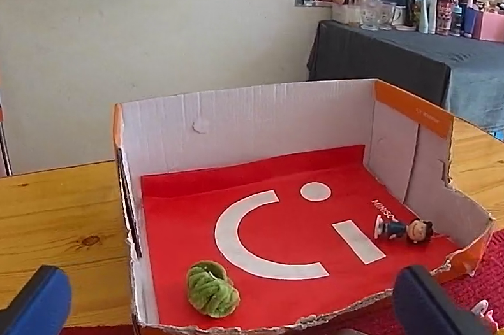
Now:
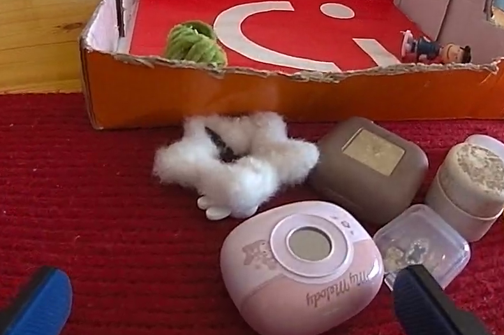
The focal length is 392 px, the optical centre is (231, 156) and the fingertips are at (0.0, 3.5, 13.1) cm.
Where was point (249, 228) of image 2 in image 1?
out of view
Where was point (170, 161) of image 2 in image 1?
out of view
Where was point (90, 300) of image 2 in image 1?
out of view
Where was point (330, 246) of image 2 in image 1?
out of view
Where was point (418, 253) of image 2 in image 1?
out of view
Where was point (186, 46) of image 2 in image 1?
[208, 296]
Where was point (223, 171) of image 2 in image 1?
out of view
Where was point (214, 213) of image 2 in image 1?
out of view
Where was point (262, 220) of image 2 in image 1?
out of view
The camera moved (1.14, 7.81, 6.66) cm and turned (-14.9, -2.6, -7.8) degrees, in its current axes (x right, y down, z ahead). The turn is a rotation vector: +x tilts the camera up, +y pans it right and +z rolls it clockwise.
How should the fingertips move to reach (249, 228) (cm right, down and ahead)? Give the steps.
Match in image 1: out of view, so can't triangulate
Depth by eye ≈ 12.3 cm
Right of the camera = (x - centre x) * depth / focal length = (249 - 231) * 12.3 / 392 = 0.6 cm
Down from the camera = (y - centre y) * depth / focal length = (228 - 156) * 12.3 / 392 = 2.3 cm
From the fingertips = (right, down, depth) - fingertips = (0.6, 2.3, 12.3) - (0.0, 3.5, 13.1) = (0.6, -1.2, -0.8) cm
Would the fingertips close on that exact spot? maybe
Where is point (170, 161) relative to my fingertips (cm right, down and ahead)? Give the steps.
Match in image 1: out of view, so can't triangulate
Depth by eye ≈ 15.1 cm
Right of the camera = (x - centre x) * depth / focal length = (170 - 231) * 15.1 / 392 = -2.3 cm
Down from the camera = (y - centre y) * depth / focal length = (161 - 156) * 15.1 / 392 = 0.2 cm
From the fingertips = (right, down, depth) - fingertips = (-2.3, 0.2, 15.1) - (0.0, 3.5, 13.1) = (-2.3, -3.3, 2.0) cm
Would the fingertips close on that exact spot? no
